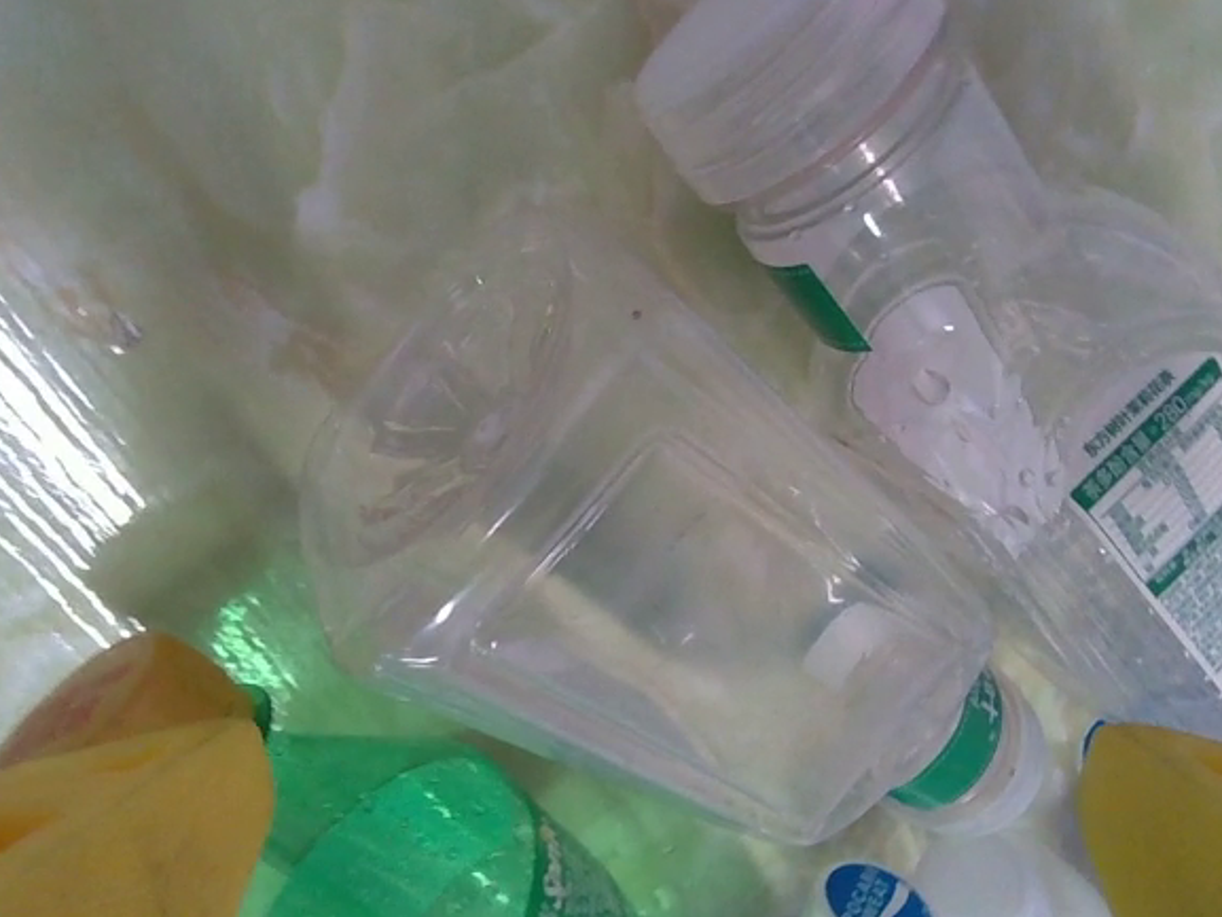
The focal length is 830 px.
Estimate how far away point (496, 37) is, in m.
0.126
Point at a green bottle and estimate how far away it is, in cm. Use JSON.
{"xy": [416, 858], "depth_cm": 14.5}
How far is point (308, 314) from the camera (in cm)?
13.0
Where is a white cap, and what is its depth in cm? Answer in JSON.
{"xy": [985, 888], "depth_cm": 20.2}
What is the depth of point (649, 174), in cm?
14.2
